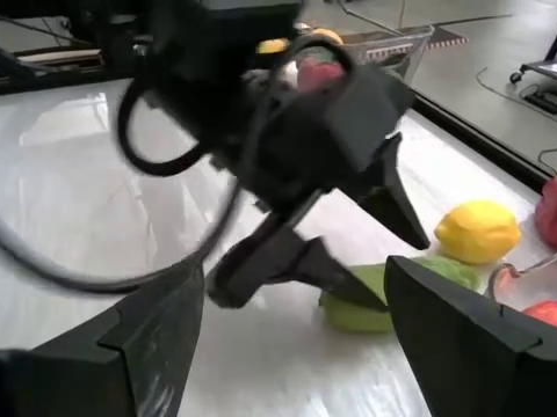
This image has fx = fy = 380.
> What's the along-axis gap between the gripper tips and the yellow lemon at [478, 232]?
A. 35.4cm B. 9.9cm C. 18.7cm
C. 18.7cm
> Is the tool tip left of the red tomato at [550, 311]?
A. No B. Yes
B. Yes
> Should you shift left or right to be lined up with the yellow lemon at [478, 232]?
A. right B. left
A. right
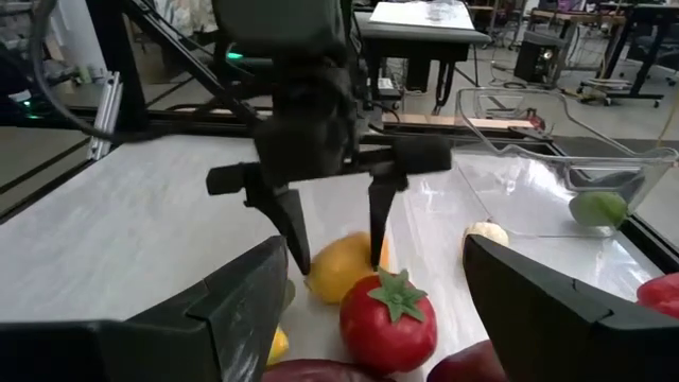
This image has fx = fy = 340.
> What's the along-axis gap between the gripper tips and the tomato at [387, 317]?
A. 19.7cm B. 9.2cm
B. 9.2cm
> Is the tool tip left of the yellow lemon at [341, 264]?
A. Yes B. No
B. No
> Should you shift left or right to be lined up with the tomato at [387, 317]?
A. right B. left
A. right
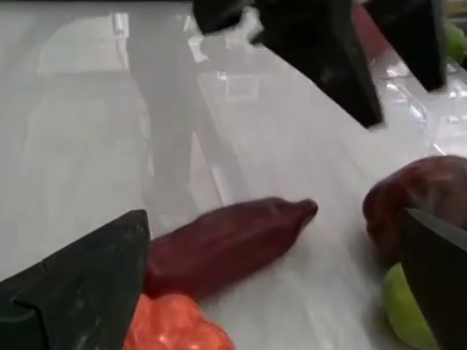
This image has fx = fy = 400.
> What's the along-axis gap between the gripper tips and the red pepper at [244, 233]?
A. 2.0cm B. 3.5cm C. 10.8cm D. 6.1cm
C. 10.8cm
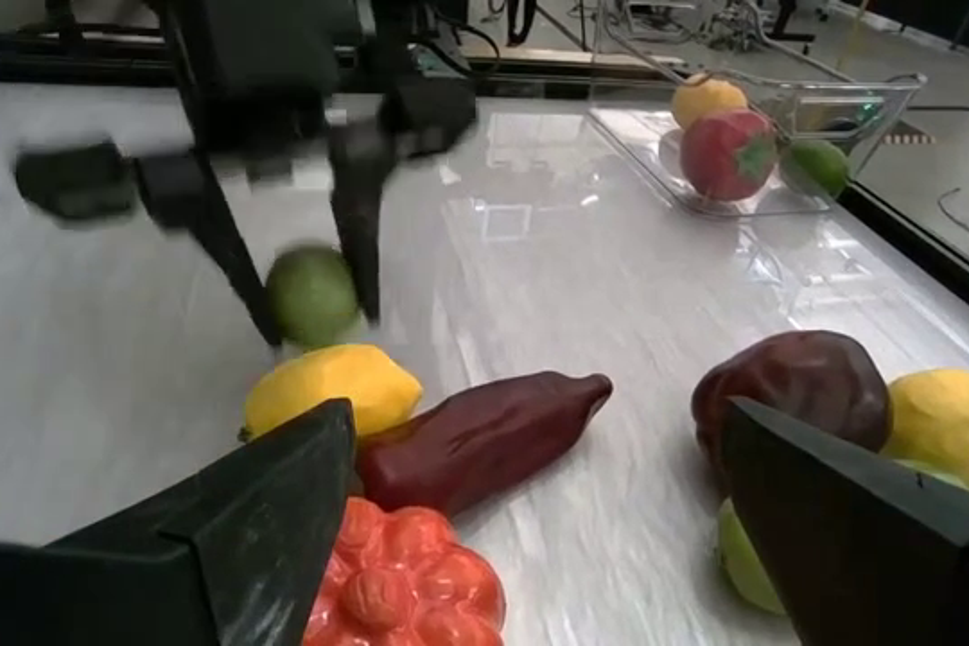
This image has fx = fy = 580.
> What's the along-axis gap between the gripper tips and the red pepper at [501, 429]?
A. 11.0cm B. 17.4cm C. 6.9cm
A. 11.0cm
